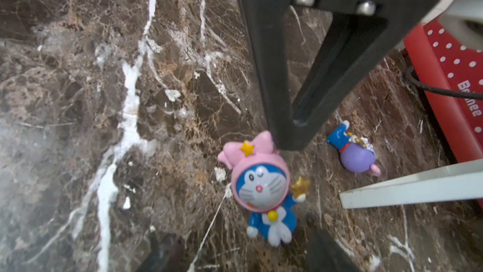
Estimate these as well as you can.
fingers to the purple-hatted figurine at (354, 154) forward along the gripper's axis	9 cm
the pink-hatted figurine at (261, 183) fingertip range	2 cm
the purple-hatted figurine at (354, 154) lateral offset from the jaws	9 cm to the right
